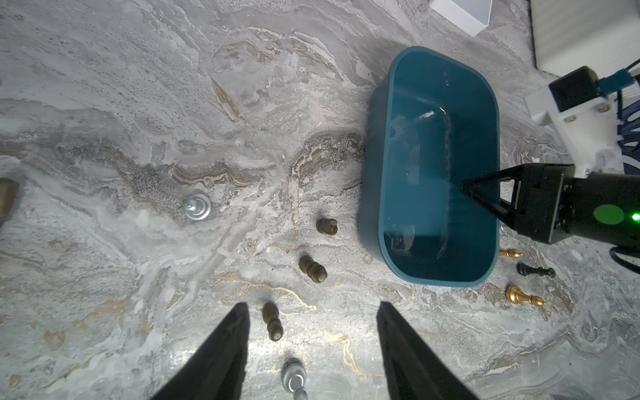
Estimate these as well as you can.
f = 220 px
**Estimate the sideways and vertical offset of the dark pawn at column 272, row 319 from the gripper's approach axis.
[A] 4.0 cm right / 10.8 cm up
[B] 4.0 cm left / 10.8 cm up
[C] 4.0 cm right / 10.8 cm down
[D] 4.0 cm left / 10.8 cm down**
D

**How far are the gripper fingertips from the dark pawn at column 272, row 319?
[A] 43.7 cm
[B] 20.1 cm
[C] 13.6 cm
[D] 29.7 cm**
C

